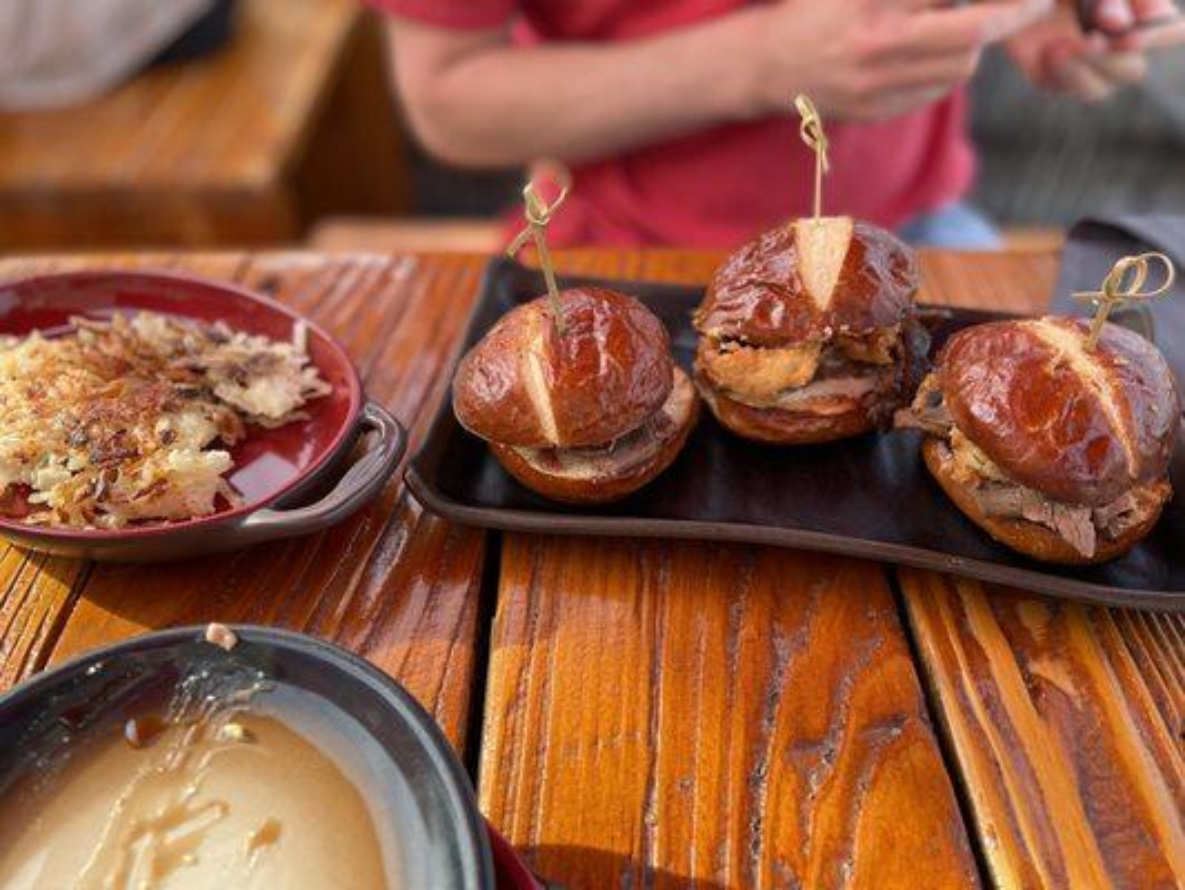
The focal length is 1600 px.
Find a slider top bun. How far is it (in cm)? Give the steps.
Location: (1063, 406)
Edges: (937, 363), (1172, 443)
Span in the image = sqrt((1172 - 937)^2 + (443 - 363)^2) = 248 px
Real span ≈ 7.3 cm
Depth = focal length * real span / span in the image = 1600 * 7.3 / 248 = 47.1 cm
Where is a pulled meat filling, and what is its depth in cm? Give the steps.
Location: (1014, 492)
Edges: (897, 412), (1119, 537)
Span in the image = sqrt((1119 - 897)^2 + (537 - 412)^2) = 255 px
Real span ≈ 7.7 cm
Depth = focal length * real span / span in the image = 1600 * 7.7 / 255 = 48.3 cm
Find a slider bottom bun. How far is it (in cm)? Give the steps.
Location: (1023, 528)
Edges: (925, 463), (1121, 555)
Span in the image = sqrt((1121 - 925)^2 + (555 - 463)^2) = 217 px
Real span ≈ 6.5 cm
Depth = focal length * real span / span in the image = 1600 * 6.5 / 217 = 47.9 cm
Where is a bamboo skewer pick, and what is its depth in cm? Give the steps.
Location: (539, 230)
Edges: (541, 165), (561, 334)
Span in the image = sqrt((561 - 541)^2 + (334 - 165)^2) = 170 px
Real span ≈ 4.9 cm
Depth = focal length * real span / span in the image = 1600 * 4.9 / 170 = 46.1 cm
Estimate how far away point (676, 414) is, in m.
0.518
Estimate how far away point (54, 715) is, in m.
0.400
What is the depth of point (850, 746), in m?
0.450
